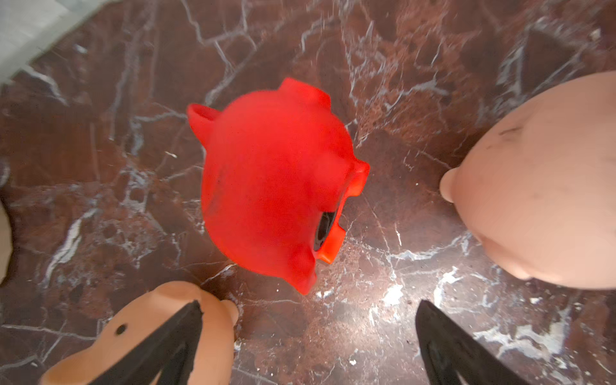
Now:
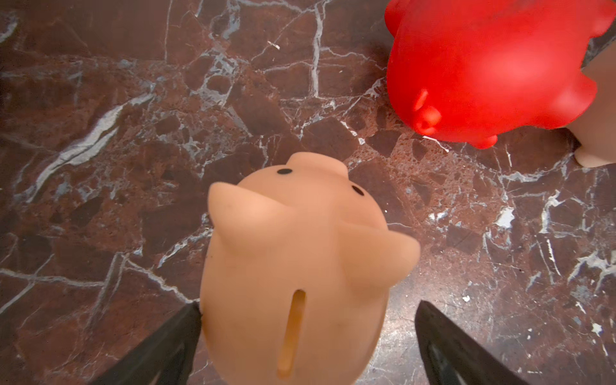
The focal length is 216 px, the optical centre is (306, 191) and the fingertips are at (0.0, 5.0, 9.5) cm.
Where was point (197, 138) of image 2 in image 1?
[130, 239]
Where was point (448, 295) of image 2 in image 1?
[335, 359]
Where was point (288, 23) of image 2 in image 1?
[179, 131]
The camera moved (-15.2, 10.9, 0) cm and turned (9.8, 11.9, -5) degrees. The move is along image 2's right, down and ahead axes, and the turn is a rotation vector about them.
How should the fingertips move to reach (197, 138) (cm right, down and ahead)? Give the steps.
In image 1: (130, 239)
Lens distortion: small
Without the rotation = (130, 239) rotated by (-9.8, -11.9, 5) degrees = (17, 274)
Shift in x = 17 - 197 = -180 px
Pixels from centre = 17 - 306 = -289 px
Depth = (focal length * move right - pixels from centre * move ahead) / shift = (216 * (-15.2) - (-289) * 0) / (-180) = (-3283.2 - 0) / (-180) = -3283.2 / (-180) = 18.2 cm
Right of the camera: about -9.2 cm
Down from the camera: about -4.2 cm
From the fingertips = (right, down, depth) - fingertips = (-9.2, -4.2, 18.2) - (0.0, 5.0, 9.5) = (-9.2, -9.2, 8.7) cm
Between the fingers? no
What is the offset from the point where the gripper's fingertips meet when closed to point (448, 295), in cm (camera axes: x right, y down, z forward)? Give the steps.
In image 1: (335, 359)
Lens distortion: small
Without the rotation = (335, 359) rotated by (-9.8, -11.9, 5) degrees = (272, 429)
Shift in x = 272 - 448 = -176 px
Pixels from centre = 272 - 306 = -34 px
Depth = (focal length * move right - pixels from centre * move ahead) / shift = (216 * (-15.2) - (-34) * 0) / (-176) = (-3283.2 - 0) / (-176) = -3283.2 / (-176) = 18.7 cm
Right of the camera: about 12.3 cm
Down from the camera: about 8.4 cm
From the fingertips = (right, down, depth) - fingertips = (12.3, 8.4, 18.7) - (0.0, 5.0, 9.5) = (12.3, 3.4, 9.2) cm
Between the fingers? no
